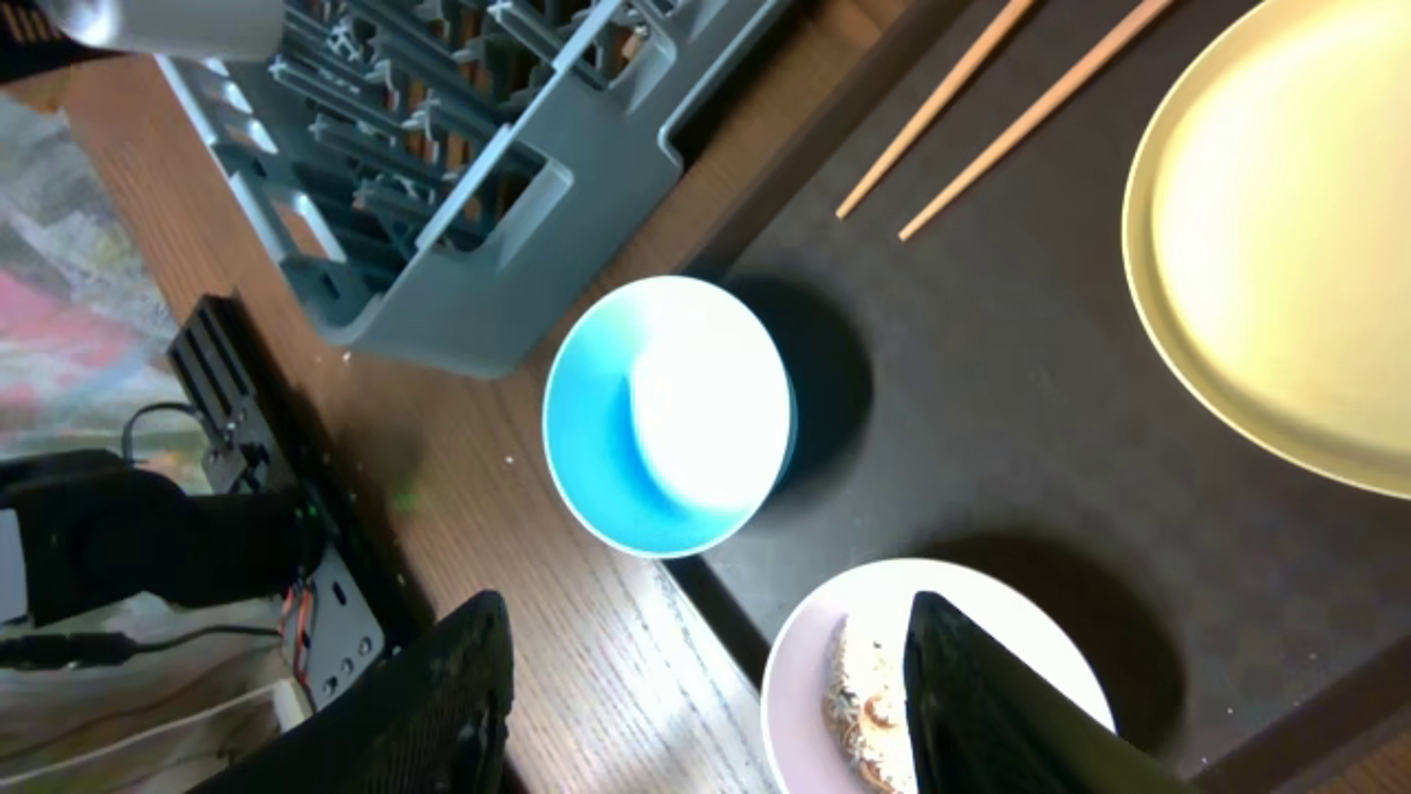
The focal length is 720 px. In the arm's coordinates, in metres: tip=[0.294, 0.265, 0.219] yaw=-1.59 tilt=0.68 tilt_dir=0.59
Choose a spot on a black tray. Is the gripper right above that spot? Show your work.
Black tray: pixel (1017, 453)
Spot straight below the gripper: (929, 535)
Offset right in the image ≈ 0.035 m
Offset up in the image ≈ 0.034 m
Image right, in the arm's axes = (cos(yaw), sin(yaw)) = (cos(-1.59), sin(-1.59)) = (-0.019, -1.000)
Image up, in the arm's axes = (-sin(yaw), cos(yaw)) = (1.000, -0.019)
Move = offset right × image right + offset up × image up = 0.035 × (-0.019, -1.000) + 0.034 × (1.000, -0.019) = (0.033, -0.036) m
Goal = tip + move = (0.294, 0.265) + (0.033, -0.036) = (0.327, 0.229) m
Length of the move = √(0.033² + (-0.036)²) = 0.049 m
Lined up (within 0.02 m)? 0.049 ≥ 0.02, so no
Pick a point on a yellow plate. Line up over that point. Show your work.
Yellow plate: pixel (1266, 212)
Spot straight below the gripper: (929, 535)
Offset right in the image ≈ 0.121 m
Offset up in the image ≈ 0.119 m
Image right, in the arm's axes = (cos(yaw), sin(yaw)) = (cos(-1.59), sin(-1.59)) = (-0.019, -1.000)
Image up, in the arm's axes = (-sin(yaw), cos(yaw)) = (1.000, -0.019)
Move = offset right × image right + offset up × image up = 0.121 × (-0.019, -1.000) + 0.119 × (1.000, -0.019) = (0.117, -0.123) m
Goal = tip + move = (0.294, 0.265) + (0.117, -0.123) = (0.411, 0.142) m
Length of the move = √(0.117² + (-0.123)²) = 0.170 m
Lined up before the move (within 0.02 m)? 0.170 ≥ 0.02, so no
